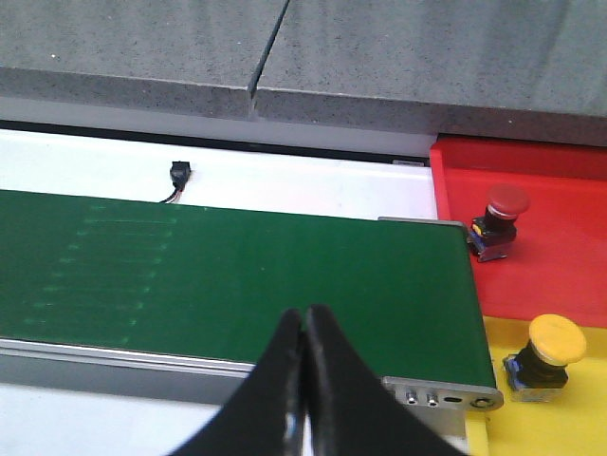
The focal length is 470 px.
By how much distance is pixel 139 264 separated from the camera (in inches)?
14.95

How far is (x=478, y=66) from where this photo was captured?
1.883 ft

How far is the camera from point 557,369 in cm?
34.0

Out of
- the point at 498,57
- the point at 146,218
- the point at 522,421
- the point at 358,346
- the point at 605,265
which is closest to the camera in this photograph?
the point at 358,346

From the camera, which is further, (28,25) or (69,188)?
(28,25)

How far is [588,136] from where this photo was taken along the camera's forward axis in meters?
0.521

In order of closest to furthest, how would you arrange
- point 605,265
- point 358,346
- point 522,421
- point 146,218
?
1. point 358,346
2. point 522,421
3. point 146,218
4. point 605,265

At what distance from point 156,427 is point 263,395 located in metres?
0.327

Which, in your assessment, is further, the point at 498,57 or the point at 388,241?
the point at 498,57

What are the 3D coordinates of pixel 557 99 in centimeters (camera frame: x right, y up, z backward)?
(28.6, 13.1, -52.5)

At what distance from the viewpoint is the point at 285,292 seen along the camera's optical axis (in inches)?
14.31

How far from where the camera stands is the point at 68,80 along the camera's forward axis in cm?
54.7

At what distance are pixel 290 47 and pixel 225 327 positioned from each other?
1.293ft

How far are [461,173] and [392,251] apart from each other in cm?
23.1

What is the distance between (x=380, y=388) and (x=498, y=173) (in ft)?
1.810

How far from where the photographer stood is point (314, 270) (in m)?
0.378

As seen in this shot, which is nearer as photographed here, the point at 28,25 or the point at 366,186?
the point at 366,186

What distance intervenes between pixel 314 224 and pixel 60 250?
0.213 m

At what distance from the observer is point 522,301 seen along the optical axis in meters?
0.443

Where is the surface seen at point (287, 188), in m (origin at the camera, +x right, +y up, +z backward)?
(-0.015, 0.033, -0.551)

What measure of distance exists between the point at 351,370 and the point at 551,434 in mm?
358

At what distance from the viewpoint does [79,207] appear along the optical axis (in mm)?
422

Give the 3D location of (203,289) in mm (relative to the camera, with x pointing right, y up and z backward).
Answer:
(-76, -56, -364)
